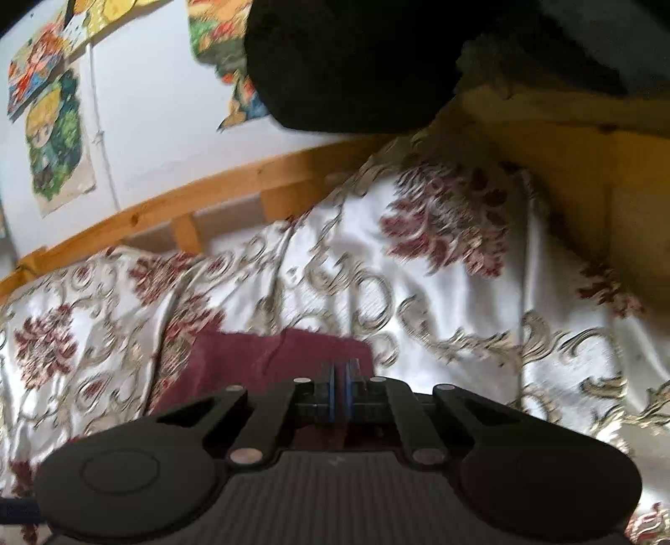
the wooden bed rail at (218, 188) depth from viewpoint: 515mm
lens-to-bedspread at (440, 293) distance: 263mm
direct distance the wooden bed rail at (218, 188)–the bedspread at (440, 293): 441mm
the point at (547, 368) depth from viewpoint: 165mm
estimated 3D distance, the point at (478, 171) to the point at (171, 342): 434mm
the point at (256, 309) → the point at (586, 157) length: 391mm
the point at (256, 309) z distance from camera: 344mm
